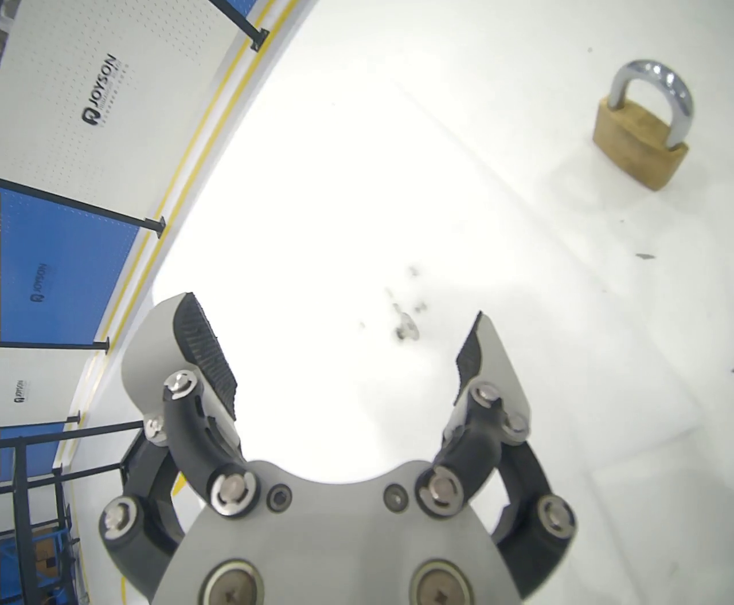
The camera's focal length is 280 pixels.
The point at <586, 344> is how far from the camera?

5.3 inches.

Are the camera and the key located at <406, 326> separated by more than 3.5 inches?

Yes.

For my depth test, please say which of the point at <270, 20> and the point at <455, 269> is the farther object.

The point at <270, 20>.

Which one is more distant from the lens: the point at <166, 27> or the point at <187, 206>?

The point at <187, 206>.

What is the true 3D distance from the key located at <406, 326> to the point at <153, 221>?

97.7 inches.

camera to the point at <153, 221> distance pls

80.4 inches.

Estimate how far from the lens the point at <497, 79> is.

7.0 inches.

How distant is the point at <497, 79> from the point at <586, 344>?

7.1 inches.

